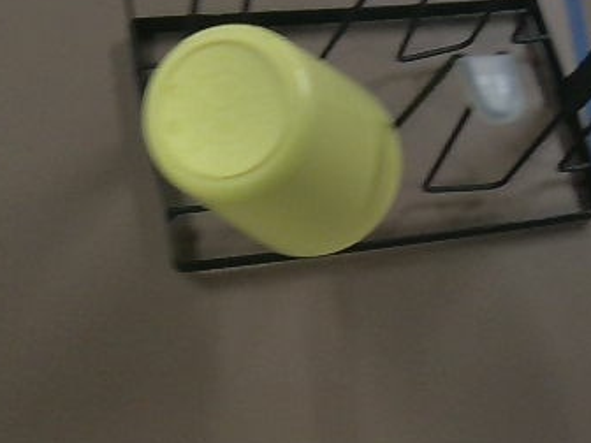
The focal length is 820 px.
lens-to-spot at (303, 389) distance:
15 inches
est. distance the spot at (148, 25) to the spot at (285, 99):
8 inches
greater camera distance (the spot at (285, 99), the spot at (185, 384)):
The spot at (185, 384)
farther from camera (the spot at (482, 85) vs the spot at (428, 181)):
The spot at (428, 181)
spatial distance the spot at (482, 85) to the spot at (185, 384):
8 inches
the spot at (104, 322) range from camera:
15 inches
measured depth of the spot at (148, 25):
17 inches
